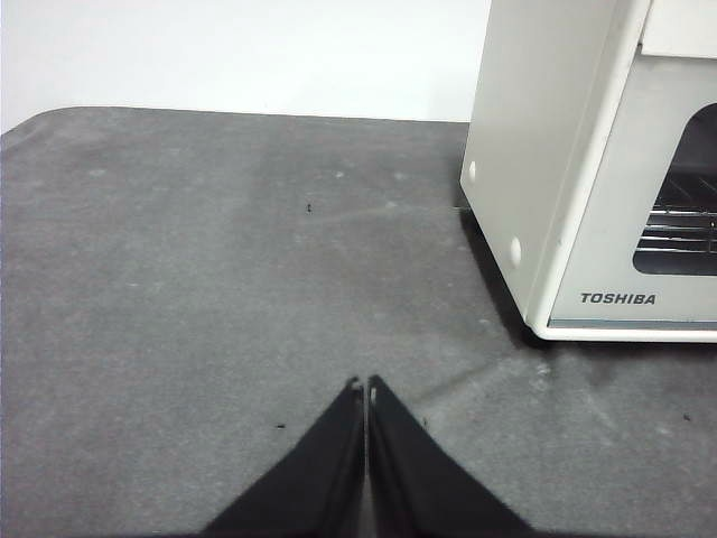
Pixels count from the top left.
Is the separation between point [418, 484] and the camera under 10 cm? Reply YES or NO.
YES
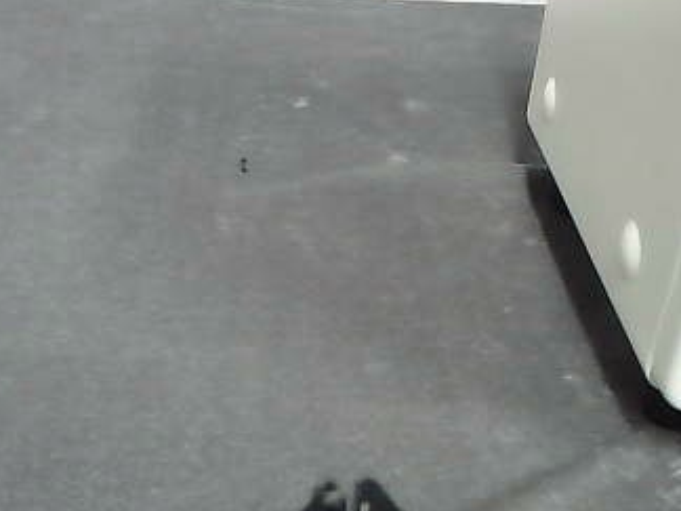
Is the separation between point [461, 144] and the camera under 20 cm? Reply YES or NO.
NO
